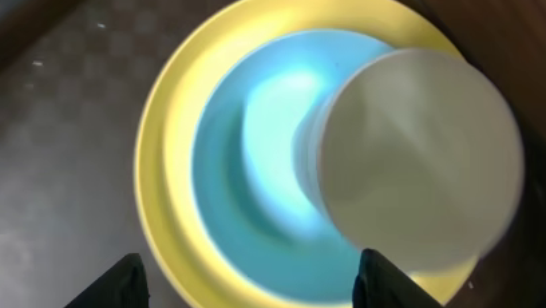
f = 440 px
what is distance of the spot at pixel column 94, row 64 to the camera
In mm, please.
224 millimeters

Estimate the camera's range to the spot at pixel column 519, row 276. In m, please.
0.261 meters

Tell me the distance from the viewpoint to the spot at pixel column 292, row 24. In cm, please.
22.4 centimeters

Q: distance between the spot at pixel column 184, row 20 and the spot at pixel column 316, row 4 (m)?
0.072 meters

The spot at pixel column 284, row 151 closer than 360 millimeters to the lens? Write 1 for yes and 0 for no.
1

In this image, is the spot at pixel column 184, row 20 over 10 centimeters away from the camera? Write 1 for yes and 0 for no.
1

